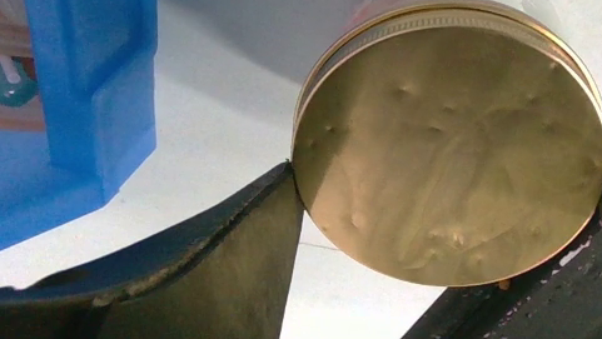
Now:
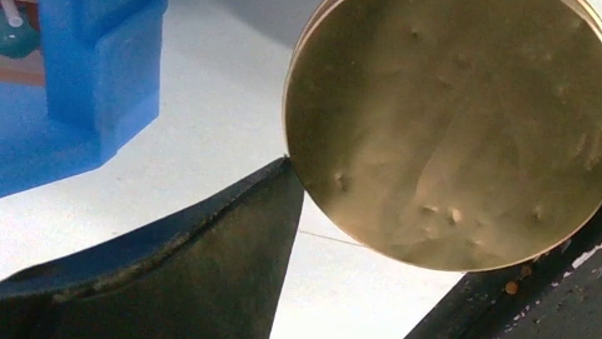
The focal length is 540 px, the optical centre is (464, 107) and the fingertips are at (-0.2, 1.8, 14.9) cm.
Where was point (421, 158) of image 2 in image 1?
[421, 194]
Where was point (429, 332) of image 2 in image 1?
[429, 326]
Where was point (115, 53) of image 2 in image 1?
[111, 102]
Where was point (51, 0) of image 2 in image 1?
[47, 59]
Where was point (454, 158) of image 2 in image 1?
[453, 191]
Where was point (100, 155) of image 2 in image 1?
[104, 196]
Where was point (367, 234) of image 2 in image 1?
[380, 262]
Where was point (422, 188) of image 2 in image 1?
[425, 219]
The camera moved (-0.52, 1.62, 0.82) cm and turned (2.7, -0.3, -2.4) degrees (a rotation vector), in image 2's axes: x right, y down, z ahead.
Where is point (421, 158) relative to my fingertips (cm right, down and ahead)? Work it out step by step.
In image 1: (421, 194)
Lens distortion: small
With the camera's turn undone = (421, 194) rotated by (-2.7, 0.3, 2.4) degrees = (419, 218)
Parallax in y = 218 - 158 = 60 px
Pixels from centre = 218 - 107 = 111 px
Depth = (focal length * move down - pixels from centre * move ahead) / parallax = (540 * 1.62 - 111 * 0.82) / 60 = (874.8 - 91.02) / 60 = 783.78 / 60 = 13.1 cm
Right of the camera = (x - centre x) * depth / focal length = (421 - 464) * 13.1 / 540 = -1.0 cm
Down from the camera = (y - centre y) * depth / focal length = (158 - 107) * 13.1 / 540 = 1.2 cm
Offset = (right, down, depth) - fingertips = (-1.0, 1.2, 13.1) - (-0.2, 1.8, 14.9) = (-0.8, -0.6, -1.8) cm
Would closing now pinch that exact spot? maybe
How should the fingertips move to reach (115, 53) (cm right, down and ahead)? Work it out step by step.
In image 1: (111, 102)
Lens distortion: small
With the camera's turn undone = (111, 102) rotated by (-2.7, 0.3, 2.4) degrees = (115, 113)
Parallax in y = 113 - 53 = 60 px
Pixels from centre = 113 - 107 = 6 px
Depth = (focal length * move down - pixels from centre * move ahead) / parallax = (540 * 1.62 - 6 * 0.82) / 60 = (874.8 - 4.92) / 60 = 869.88 / 60 = 14.5 cm
Right of the camera = (x - centre x) * depth / focal length = (115 - 464) * 14.5 / 540 = -9.4 cm
Down from the camera = (y - centre y) * depth / focal length = (53 - 107) * 14.5 / 540 = -1.4 cm
Offset = (right, down, depth) - fingertips = (-9.4, -1.4, 14.5) - (-0.2, 1.8, 14.9) = (-9.2, -3.2, -0.4) cm
Would closing now pinch that exact spot? no
